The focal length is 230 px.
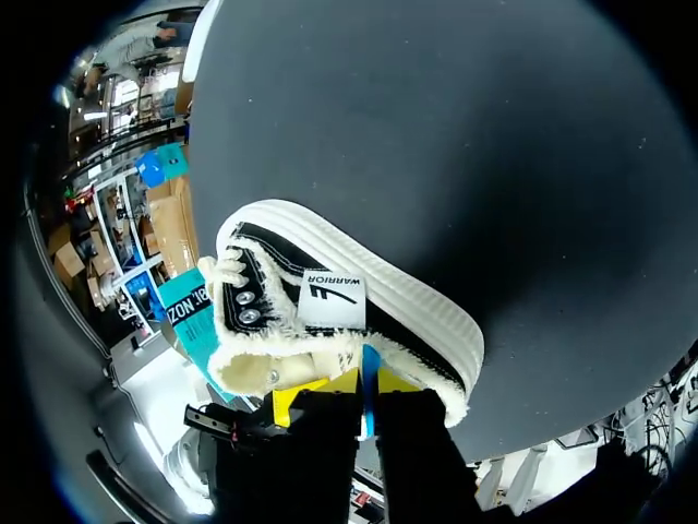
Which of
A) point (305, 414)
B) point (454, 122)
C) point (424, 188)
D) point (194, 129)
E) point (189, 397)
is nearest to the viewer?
point (305, 414)

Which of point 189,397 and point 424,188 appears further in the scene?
point 189,397

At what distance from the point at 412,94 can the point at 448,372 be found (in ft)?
0.465

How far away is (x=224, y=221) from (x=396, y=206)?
0.920 feet

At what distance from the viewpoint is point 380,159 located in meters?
0.118

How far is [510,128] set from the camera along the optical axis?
7.1cm

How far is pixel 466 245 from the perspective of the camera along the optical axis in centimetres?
11.1

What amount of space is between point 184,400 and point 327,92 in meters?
3.786

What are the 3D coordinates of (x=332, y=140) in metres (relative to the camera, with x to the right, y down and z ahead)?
(-0.020, -0.089, 0.129)

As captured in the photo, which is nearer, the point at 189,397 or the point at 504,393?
the point at 504,393

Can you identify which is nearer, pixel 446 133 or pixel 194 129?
pixel 446 133

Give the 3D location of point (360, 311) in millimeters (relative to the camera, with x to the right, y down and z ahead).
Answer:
(-1, 17, 113)

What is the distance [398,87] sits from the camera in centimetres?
9.0

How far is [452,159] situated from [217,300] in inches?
5.83

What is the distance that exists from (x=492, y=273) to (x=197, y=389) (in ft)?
11.784

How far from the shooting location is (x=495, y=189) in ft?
0.293

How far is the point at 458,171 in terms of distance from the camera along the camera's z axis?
9.7 centimetres

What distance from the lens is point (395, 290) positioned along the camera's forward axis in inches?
4.76

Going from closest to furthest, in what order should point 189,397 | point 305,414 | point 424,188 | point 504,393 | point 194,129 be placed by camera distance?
point 305,414 → point 424,188 → point 504,393 → point 194,129 → point 189,397

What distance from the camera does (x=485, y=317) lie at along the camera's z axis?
12.1cm

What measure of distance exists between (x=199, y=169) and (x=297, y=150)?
0.951 ft

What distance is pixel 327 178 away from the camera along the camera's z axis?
5.74 inches

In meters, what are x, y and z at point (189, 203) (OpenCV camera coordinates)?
(-0.623, -0.266, 0.615)
